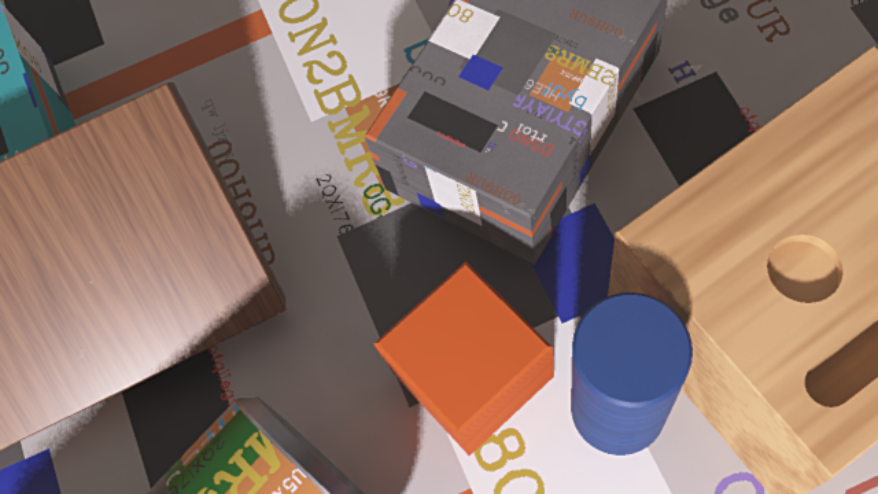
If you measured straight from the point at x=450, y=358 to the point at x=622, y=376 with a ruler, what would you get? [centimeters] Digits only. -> 6.0
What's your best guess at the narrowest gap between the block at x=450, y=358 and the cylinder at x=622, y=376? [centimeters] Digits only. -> 0.7
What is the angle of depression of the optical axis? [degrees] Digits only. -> 67
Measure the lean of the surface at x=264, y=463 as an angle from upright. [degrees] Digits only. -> 81
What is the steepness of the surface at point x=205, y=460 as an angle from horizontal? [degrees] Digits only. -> 36
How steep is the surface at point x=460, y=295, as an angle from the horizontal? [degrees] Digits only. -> 0
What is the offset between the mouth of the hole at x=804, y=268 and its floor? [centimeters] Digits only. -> 0.5
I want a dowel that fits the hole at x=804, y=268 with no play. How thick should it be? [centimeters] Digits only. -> 1.9
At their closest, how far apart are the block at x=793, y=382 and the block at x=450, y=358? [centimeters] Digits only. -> 3.0
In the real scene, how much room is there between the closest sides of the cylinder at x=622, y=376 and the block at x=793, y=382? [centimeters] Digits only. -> 0.5
